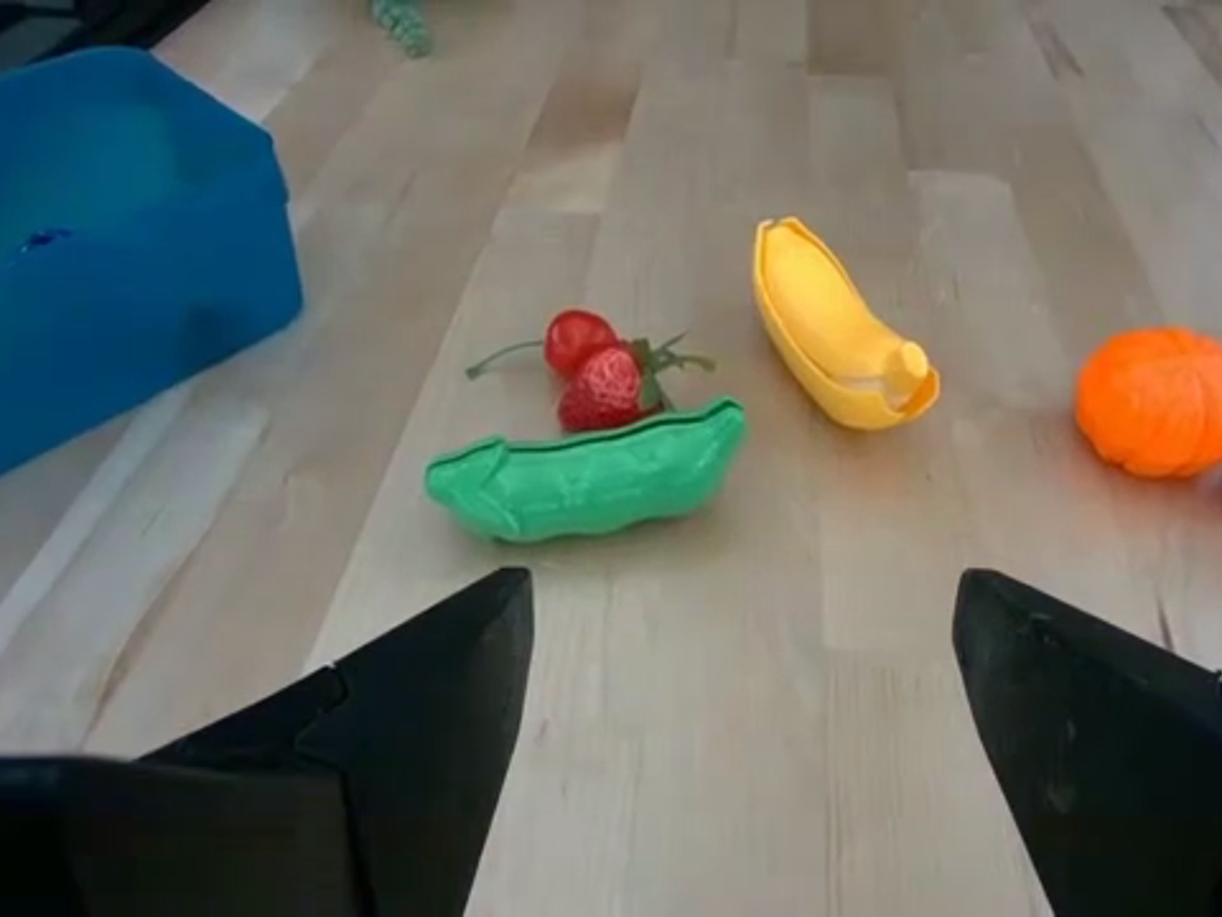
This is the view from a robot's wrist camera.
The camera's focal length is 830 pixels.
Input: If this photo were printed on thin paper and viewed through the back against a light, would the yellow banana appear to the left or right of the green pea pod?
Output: left
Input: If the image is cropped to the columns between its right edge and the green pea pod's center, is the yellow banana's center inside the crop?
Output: yes
